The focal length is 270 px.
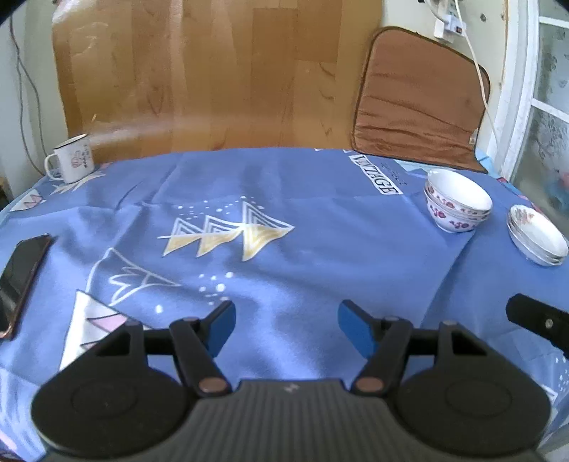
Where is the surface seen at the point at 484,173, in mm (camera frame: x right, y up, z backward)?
(482, 168, -519)

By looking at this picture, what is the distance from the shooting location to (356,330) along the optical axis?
0.11 m

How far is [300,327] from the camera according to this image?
0.583 ft

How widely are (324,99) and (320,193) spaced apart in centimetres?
29.7

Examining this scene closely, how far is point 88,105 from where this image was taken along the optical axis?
425 millimetres

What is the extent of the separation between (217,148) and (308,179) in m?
0.27

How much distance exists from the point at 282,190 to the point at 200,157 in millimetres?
199

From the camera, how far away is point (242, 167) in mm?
408

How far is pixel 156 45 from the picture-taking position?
38.7 cm

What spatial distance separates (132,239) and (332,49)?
50.7 centimetres

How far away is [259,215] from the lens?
294 millimetres

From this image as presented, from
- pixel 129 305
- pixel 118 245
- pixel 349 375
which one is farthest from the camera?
pixel 118 245

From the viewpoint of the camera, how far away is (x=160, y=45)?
39.0 centimetres

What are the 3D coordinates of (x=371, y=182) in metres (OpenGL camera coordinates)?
(0.123, 0.089, -0.387)

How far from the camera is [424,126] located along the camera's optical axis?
0.54 m

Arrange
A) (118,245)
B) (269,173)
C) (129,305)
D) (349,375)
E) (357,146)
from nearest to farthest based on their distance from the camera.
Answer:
1. (349,375)
2. (129,305)
3. (118,245)
4. (269,173)
5. (357,146)

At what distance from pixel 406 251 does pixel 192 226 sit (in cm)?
22.8

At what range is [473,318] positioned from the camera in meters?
0.19

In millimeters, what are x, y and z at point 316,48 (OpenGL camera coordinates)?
(52, 395, -439)

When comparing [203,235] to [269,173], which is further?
[269,173]

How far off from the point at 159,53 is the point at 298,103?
325 mm

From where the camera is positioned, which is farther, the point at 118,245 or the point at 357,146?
the point at 357,146

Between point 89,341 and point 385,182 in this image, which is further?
point 385,182
